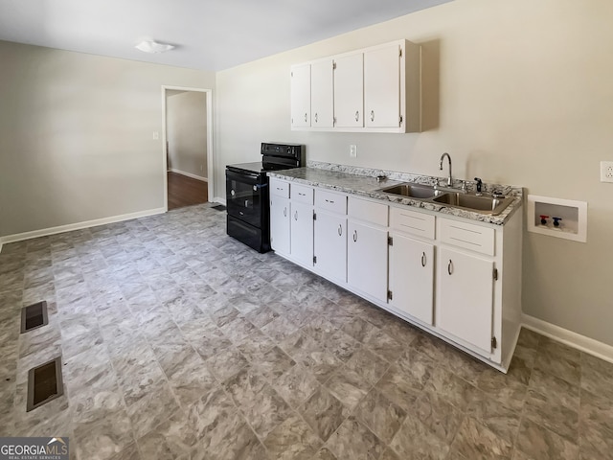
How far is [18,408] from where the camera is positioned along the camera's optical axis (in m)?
1.74

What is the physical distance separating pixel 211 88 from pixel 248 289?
4348 mm

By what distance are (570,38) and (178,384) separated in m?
3.19

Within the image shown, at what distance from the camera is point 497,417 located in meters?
1.69

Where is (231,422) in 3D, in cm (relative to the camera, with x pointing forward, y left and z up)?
(167, 38, -97)

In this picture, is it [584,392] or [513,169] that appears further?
[513,169]

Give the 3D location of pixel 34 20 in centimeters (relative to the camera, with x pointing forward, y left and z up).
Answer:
(320, 263, 203)

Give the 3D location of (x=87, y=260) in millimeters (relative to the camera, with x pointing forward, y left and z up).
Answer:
(3746, 2487, -343)

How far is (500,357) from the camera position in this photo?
1984mm

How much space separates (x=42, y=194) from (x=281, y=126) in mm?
3343

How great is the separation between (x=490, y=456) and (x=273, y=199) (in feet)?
9.49

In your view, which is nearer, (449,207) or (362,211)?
(449,207)

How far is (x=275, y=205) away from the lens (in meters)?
3.72

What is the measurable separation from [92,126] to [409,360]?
5.12m

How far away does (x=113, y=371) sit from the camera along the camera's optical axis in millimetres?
2035

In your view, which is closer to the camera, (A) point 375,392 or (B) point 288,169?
(A) point 375,392

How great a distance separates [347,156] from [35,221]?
4.24 m

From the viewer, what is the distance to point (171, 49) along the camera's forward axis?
4.24 m

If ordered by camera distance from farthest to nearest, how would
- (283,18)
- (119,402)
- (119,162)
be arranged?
(119,162), (283,18), (119,402)

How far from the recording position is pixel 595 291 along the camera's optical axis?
216 cm

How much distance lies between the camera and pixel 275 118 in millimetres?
4645

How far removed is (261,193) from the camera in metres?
3.80

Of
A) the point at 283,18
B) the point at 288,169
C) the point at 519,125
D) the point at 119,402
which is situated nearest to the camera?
the point at 119,402
